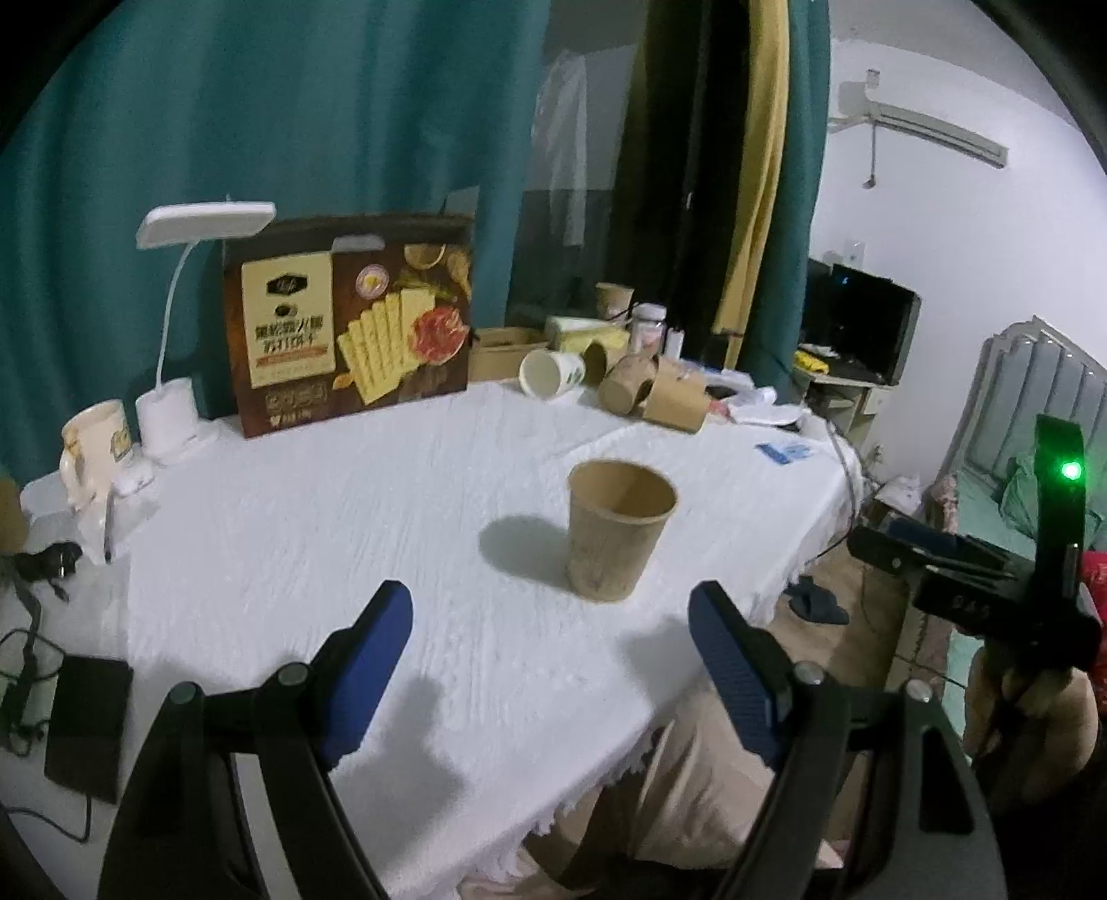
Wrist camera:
How wide is the brown paper cup from the gripper's point of view? Answer in mm.
64
How far back from the lens is the brown paper cup? Answer in mm.
257
What would the brown paper cup measure tip to tip? Answer in mm.
105
which of the white tablecloth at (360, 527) and the cracker box does the camera see from farther away
cracker box
